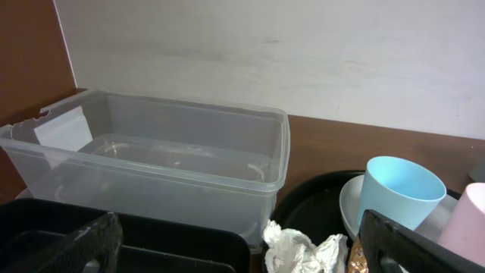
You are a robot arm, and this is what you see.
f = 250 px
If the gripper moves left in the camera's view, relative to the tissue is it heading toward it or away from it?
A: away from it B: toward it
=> A
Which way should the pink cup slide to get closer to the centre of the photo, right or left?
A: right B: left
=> B
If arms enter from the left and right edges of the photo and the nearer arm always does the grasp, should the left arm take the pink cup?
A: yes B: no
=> B
